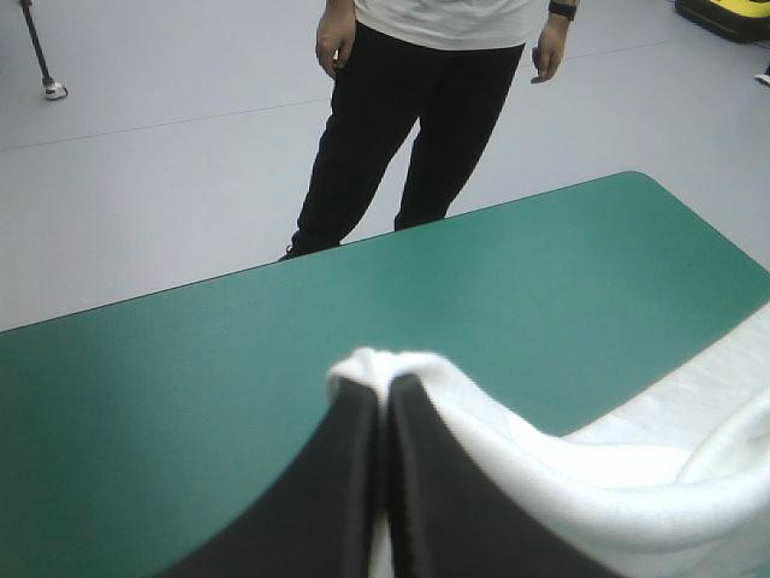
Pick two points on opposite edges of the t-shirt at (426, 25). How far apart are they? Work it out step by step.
Actual size ≈ 35.6 cm
Endpoints: (363, 25), (534, 25)
Size in pixels = 534 - 363 = 171 px
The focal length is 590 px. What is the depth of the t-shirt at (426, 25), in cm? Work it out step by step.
Distance from the camera = focal length × actual size / size in pixels = 590 × 35.6 / 171 = 122.8 cm
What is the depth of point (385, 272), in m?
0.723
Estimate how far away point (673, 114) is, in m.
2.649
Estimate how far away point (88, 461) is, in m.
0.525
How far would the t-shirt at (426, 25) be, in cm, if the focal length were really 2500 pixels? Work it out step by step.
Distance from the camera = focal length × actual size / size in pixels = 2500 × 35.6 / 171 = 520.5 cm
